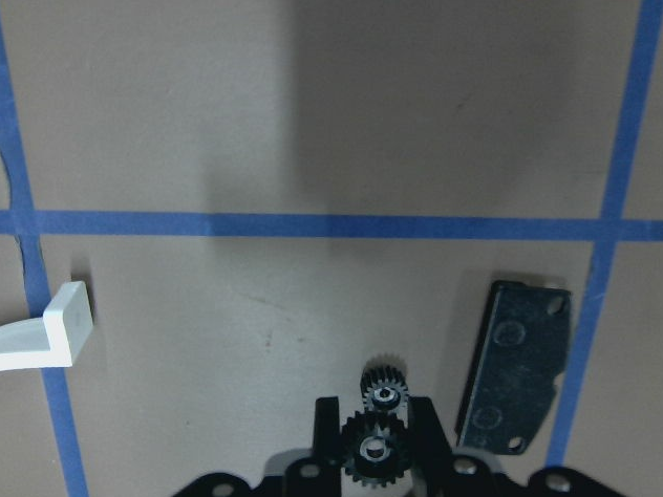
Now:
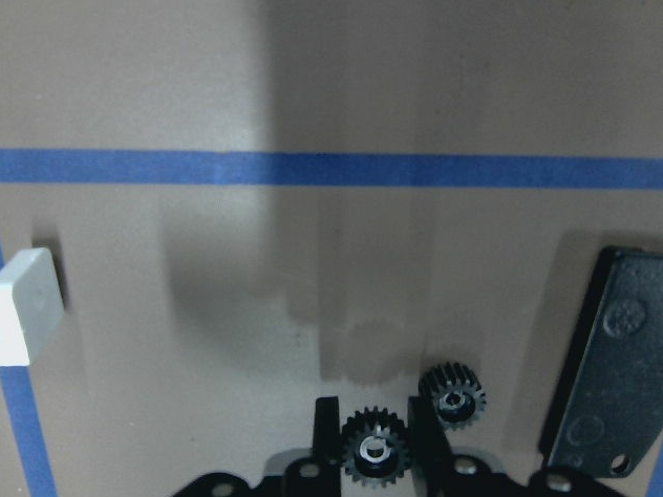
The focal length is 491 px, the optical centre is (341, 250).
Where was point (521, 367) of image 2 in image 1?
[438, 369]
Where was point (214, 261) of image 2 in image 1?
[205, 290]
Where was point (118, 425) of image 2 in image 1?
[130, 411]
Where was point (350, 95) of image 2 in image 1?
[303, 175]
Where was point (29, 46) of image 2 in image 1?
[75, 142]
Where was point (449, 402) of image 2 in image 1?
[382, 395]
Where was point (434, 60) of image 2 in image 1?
[363, 151]
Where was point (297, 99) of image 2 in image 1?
[265, 177]
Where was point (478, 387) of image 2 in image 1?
[402, 384]
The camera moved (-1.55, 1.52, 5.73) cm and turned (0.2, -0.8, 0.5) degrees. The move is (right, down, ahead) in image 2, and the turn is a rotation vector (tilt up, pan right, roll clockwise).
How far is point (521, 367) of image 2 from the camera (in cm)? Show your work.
Match in image 1: (438, 369)
Lens distortion: small
Corrected for the turn = (438, 369) rotated by (-0.2, 0.8, -0.5) degrees = (446, 370)
Parallax in x = 446 - 521 = -75 px
Pixels from centre = 446 - 341 = 105 px
Depth = (focal length * move right - pixels from centre * move ahead) / parallax = (491 * (-1.55) - 105 * 5.73) / (-75) = (-761.05 - 601.65) / (-75) = -1362.7 / (-75) = 18.2 cm
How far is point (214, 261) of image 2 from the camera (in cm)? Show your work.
Match in image 1: (205, 290)
Lens distortion: small
Corrected for the turn = (205, 290) rotated by (-0.2, 0.8, -0.5) degrees = (213, 293)
Parallax in y = 293 - 261 = 32 px
Pixels from centre = 293 - 250 = 43 px
Depth = (focal length * move down - pixels from centre * move ahead) / parallax = (491 * 1.52 - 43 * 5.73) / 32 = (746.32 - 246.39) / 32 = 499.93 / 32 = 15.6 cm
